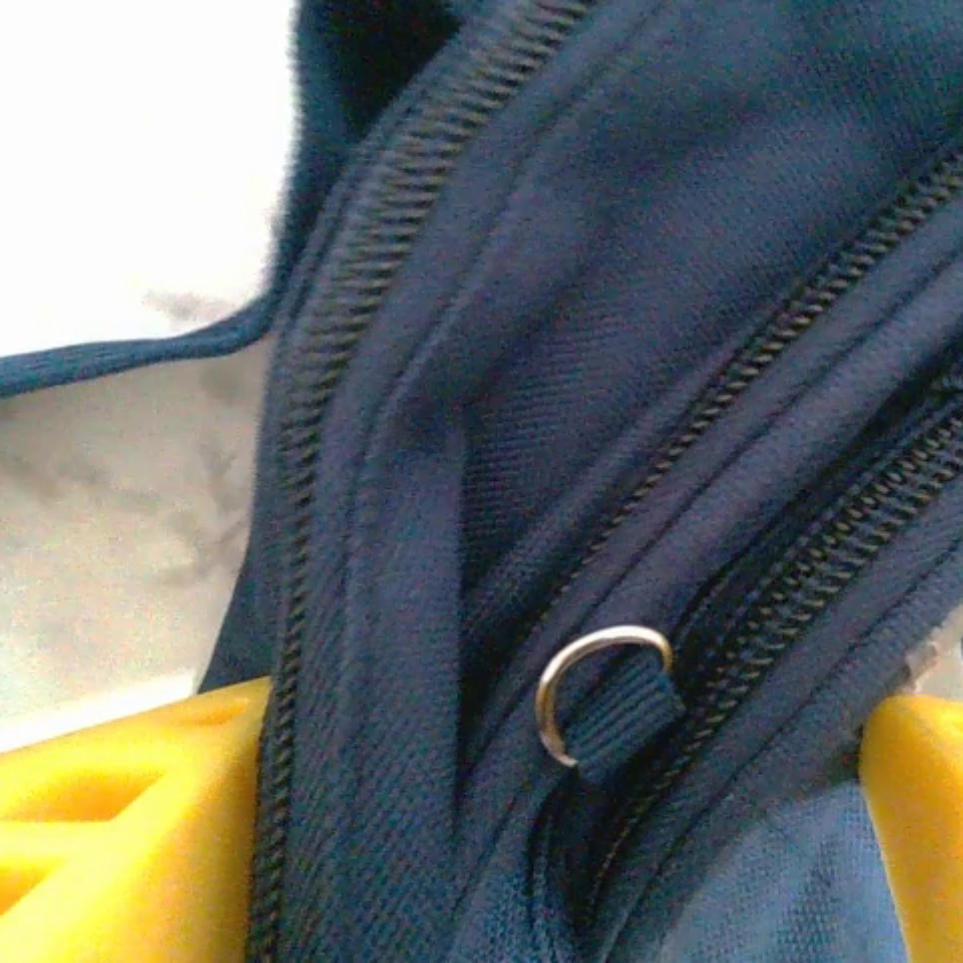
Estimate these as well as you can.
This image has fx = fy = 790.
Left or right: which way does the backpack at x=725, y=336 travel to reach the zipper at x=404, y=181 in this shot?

left

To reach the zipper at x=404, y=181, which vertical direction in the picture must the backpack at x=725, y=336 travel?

up

